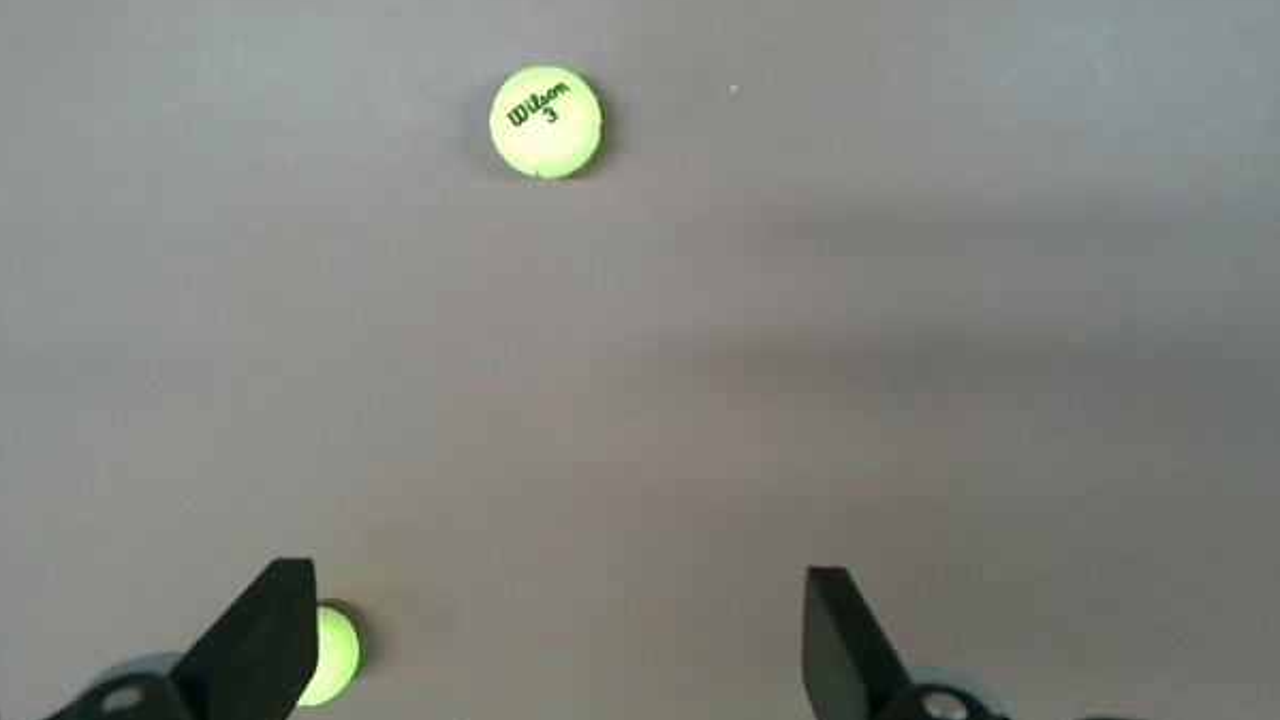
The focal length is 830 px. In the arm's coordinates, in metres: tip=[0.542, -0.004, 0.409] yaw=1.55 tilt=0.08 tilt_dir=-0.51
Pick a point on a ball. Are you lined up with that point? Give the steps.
Ball: pixel (548, 114)
Spot straight below the gripper: (622, 294)
Error right in the picture ≈ -0.039 m
Error up in the picture ≈ 0.118 m
Picture right, in the arm's axes = (cos(yaw), sin(yaw)) = (cos(1.55), sin(1.55)) = (0.021, 1.000)
Picture up, in the arm's axes = (-sin(yaw), cos(yaw)) = (-1.000, 0.021)
Move = error right · picture right + error up · picture up = -0.039 · (0.021, 1.000) + 0.118 · (-1.000, 0.021) = (-0.119, -0.037) m
Goal = tip + move = (0.542, -0.004) + (-0.119, -0.037) = (0.423, -0.041) m
Distance to move = √((-0.119)² + (-0.037)²) = 0.125 m
Lined up (within 0.02 m)? 0.125 ≥ 0.02, so no
